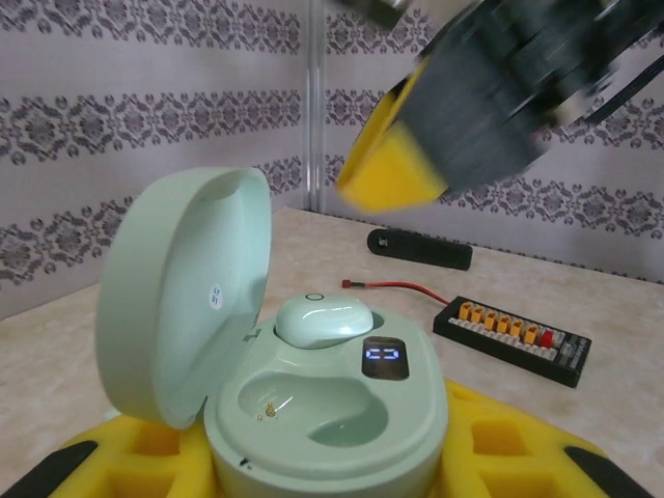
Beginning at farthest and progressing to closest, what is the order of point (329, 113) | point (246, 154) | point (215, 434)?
1. point (329, 113)
2. point (246, 154)
3. point (215, 434)

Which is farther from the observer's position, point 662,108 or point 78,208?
point 662,108

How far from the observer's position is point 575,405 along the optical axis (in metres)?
0.348

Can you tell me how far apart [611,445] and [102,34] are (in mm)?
670

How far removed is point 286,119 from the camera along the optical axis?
819mm

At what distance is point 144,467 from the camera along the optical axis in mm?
56

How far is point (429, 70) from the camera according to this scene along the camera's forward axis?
148mm

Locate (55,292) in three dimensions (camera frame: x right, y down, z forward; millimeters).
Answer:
(-339, 50, 508)

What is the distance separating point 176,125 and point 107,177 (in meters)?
0.136

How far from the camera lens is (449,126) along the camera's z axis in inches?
5.99

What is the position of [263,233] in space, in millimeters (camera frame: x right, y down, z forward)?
(-15, -5, 100)

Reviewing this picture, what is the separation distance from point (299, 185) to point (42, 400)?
0.645 m

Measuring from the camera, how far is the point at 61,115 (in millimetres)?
475

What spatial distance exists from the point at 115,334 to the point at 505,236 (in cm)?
77.7

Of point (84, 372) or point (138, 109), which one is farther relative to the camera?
point (138, 109)

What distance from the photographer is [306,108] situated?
33.60 inches

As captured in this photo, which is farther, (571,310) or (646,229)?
(646,229)

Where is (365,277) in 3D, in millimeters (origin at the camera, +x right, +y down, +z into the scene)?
(57, 35, 574)

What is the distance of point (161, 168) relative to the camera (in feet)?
1.977

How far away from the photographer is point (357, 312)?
0.086 m

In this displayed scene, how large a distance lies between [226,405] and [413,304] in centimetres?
46.1

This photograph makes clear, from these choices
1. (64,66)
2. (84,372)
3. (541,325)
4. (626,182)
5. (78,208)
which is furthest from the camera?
(626,182)

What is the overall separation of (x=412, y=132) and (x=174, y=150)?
0.543 meters
